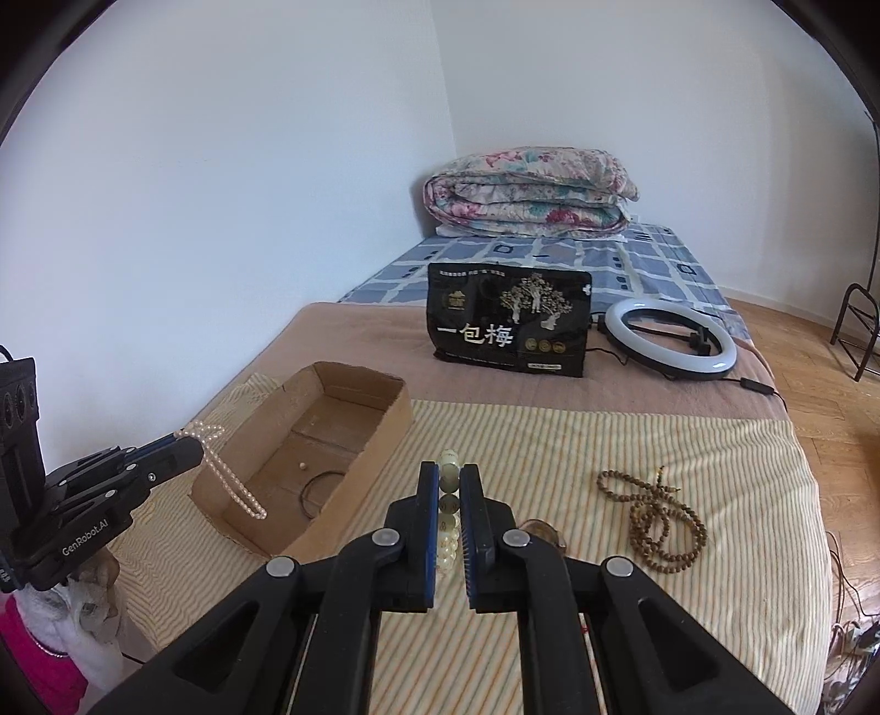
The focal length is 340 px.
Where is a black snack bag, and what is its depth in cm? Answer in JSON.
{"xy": [517, 319], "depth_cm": 45.6}
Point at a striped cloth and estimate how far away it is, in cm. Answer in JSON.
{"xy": [536, 462], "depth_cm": 35.3}
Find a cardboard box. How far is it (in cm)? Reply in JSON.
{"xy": [340, 418], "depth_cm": 44.5}
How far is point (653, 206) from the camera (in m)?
1.179
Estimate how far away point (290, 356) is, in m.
0.613
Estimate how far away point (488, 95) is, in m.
1.126
